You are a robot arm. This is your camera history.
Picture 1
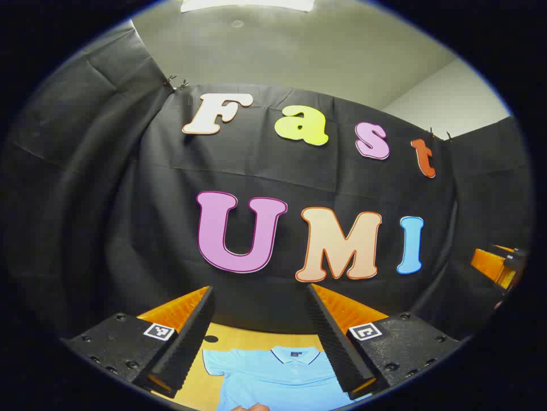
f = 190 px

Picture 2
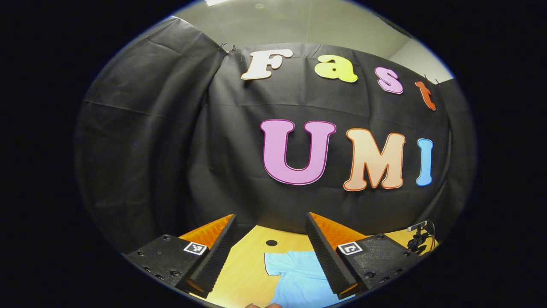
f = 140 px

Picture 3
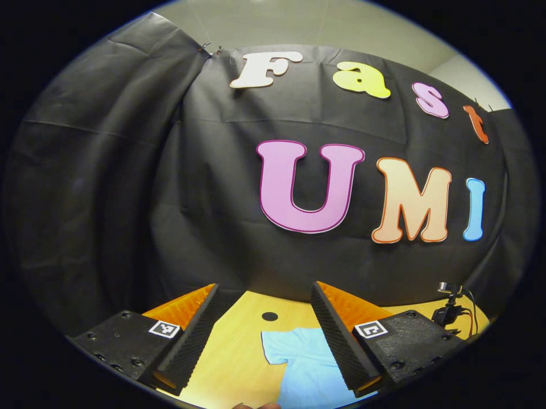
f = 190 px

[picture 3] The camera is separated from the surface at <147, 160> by 519 mm.
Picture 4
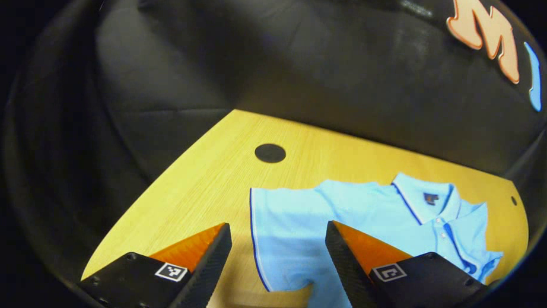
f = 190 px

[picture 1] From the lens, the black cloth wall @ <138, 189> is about 601 mm away.
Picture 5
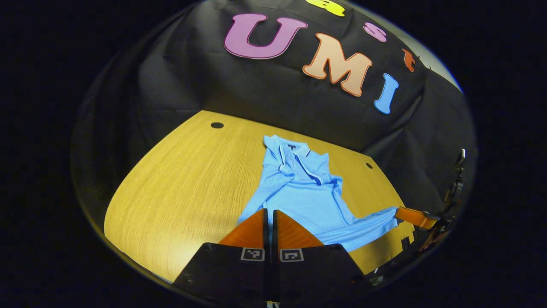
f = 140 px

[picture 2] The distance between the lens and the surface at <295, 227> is 592 mm.
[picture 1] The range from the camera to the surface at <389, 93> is 1939 mm.
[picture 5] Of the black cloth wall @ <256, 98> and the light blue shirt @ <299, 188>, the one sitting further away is the black cloth wall.
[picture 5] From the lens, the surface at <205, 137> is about 427 mm away.
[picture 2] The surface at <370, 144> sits 470 mm from the camera.
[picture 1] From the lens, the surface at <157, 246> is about 577 mm away.
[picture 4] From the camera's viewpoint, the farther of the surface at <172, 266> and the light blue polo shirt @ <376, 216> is the light blue polo shirt @ <376, 216>.
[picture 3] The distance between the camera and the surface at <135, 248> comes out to 503 mm.
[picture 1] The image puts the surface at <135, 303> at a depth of 489 mm.
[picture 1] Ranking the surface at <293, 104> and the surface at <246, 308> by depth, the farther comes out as the surface at <293, 104>.
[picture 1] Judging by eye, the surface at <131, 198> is 590 mm from the camera.
